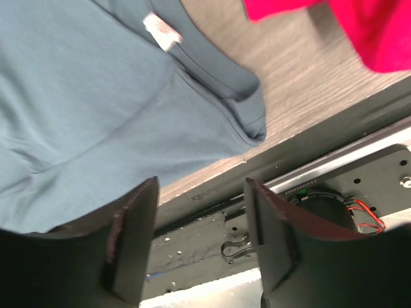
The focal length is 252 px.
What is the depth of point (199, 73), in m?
0.22
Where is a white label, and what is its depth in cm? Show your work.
Position in the image: (160, 31)
Endpoints: (145, 17), (173, 44)
Size in pixels = √((173 - 145)² + (44 - 17)²) = 39 px
True size ≈ 3.0 cm
Depth = focal length · true size / size in pixels = 252 · 3.0 / 39 = 19.4 cm
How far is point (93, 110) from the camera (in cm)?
25.8
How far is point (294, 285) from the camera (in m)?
0.07
